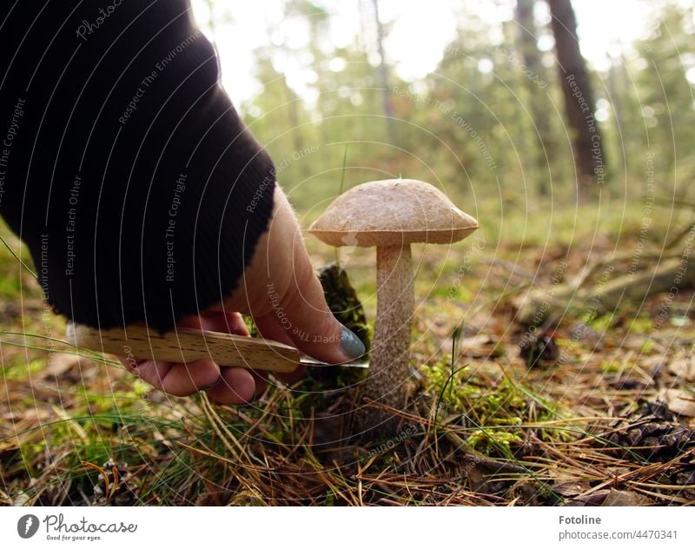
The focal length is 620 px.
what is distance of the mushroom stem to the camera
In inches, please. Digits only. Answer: 13.8
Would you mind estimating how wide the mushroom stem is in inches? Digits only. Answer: 0.8
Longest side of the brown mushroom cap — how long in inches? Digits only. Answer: 3.2
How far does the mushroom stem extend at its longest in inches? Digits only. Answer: 4.1
